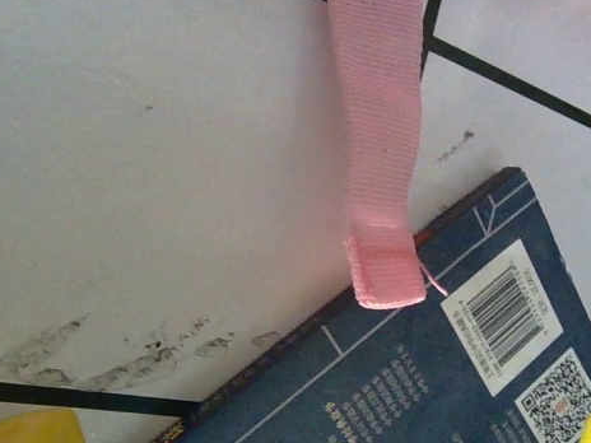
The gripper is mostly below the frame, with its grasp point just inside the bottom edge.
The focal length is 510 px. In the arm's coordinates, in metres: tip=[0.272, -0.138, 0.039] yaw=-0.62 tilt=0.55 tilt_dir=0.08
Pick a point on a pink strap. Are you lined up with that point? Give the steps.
Pink strap: at (377, 135)
Spot straight below the gripper: (285, 390)
Offset right in the image ≈ 0.026 m
Offset up in the image ≈ 0.059 m
Image right, in the arm's axes = (cos(yaw), sin(yaw)) = (cos(-0.62), sin(-0.62)) = (0.814, -0.581)
Image up, in the arm's axes = (-sin(yaw), cos(yaw)) = (0.581, 0.814)
Move = offset right × image right + offset up × image up = 0.026 × (0.814, -0.581) + 0.059 × (0.581, 0.814) = (0.055, 0.033) m
New position = tip + move = (0.272, -0.138) + (0.055, 0.033) = (0.327, -0.105) m
Distance to move = √(0.055² + 0.033²) = 0.064 m
Lined up (within 0.02 m)? 0.064 ≥ 0.02, so no
